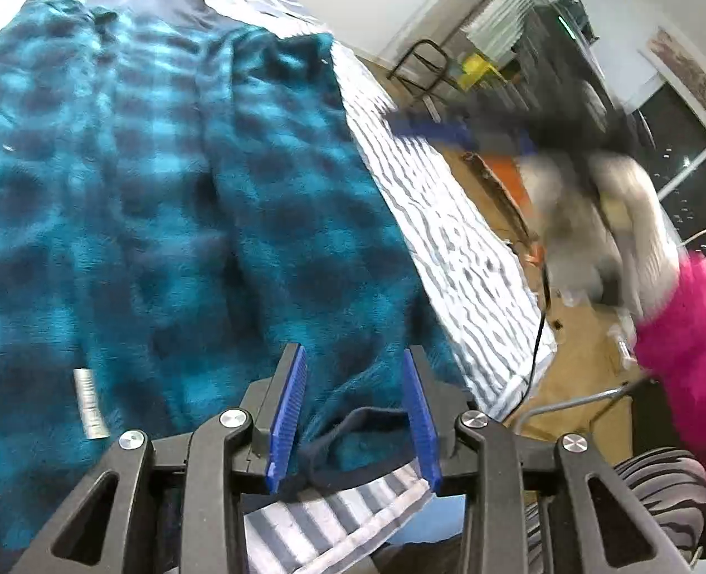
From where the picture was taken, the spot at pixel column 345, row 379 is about 20.5 centimeters away.
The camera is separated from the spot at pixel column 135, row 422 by 12.3 centimeters.
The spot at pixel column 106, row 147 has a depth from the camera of 17.7 centimeters.
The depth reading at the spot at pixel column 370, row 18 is 167.1 centimeters.
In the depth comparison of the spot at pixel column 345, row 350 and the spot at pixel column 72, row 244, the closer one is the spot at pixel column 72, row 244.
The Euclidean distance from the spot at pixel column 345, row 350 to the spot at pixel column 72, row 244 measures 17.2 centimeters.
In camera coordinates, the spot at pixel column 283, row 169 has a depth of 26.2 centimeters.
